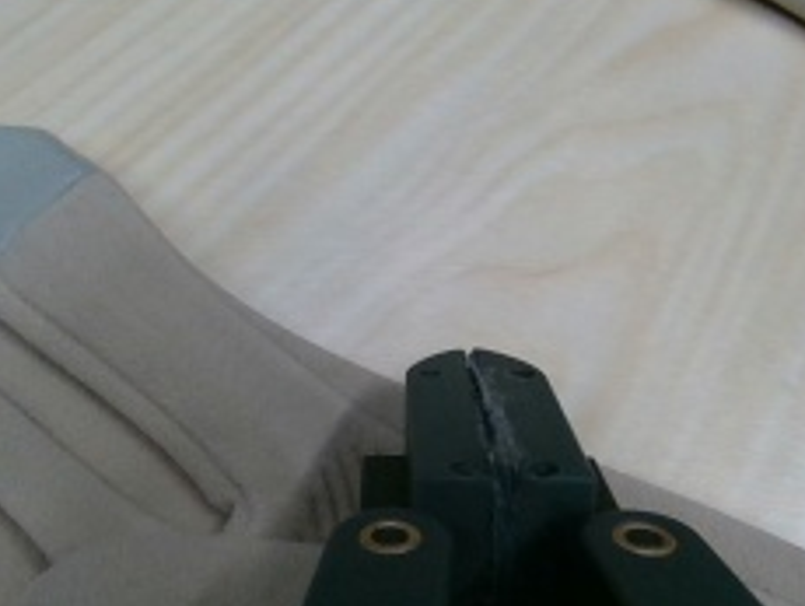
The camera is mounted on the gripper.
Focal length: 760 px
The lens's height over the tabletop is 112 mm.
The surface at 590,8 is 0 mm above the tabletop.
